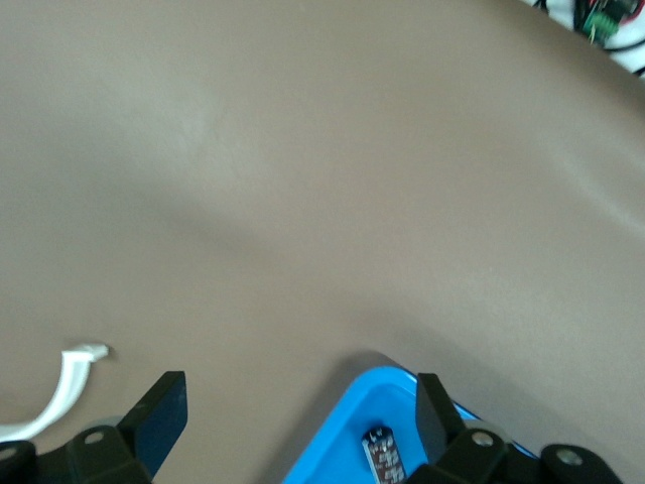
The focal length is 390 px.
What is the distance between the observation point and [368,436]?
0.352 meters

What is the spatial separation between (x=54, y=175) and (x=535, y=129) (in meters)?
0.451

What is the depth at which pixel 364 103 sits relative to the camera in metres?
0.360

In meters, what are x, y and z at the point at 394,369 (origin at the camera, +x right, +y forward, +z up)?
(0.060, 0.338, -0.107)

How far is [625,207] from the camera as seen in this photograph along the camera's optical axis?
0.358 meters

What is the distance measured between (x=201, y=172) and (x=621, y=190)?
0.389 meters

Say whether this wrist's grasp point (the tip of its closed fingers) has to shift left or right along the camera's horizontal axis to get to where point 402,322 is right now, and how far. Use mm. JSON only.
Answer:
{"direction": "right", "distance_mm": 83}

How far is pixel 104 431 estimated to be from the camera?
0.107 meters

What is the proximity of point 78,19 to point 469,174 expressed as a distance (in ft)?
1.276

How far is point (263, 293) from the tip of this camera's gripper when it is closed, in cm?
20.9

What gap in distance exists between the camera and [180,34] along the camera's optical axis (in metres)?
0.358

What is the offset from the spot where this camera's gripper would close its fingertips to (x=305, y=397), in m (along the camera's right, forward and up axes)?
(-0.009, 0.206, -0.082)

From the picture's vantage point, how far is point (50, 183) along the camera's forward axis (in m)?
0.364

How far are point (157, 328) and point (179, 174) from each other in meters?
0.146

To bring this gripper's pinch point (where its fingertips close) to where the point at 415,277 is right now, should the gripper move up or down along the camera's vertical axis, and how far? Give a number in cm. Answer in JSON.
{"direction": "up", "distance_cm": 3.3}

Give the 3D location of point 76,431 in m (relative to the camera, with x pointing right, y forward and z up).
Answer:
(-0.240, 0.372, -0.178)

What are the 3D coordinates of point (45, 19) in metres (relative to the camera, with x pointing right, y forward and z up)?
(-0.258, 0.358, 0.209)

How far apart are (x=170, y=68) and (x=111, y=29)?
2.57 inches

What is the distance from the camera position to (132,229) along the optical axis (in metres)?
0.365

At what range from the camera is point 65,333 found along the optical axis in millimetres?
369

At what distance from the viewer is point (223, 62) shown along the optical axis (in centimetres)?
35.9
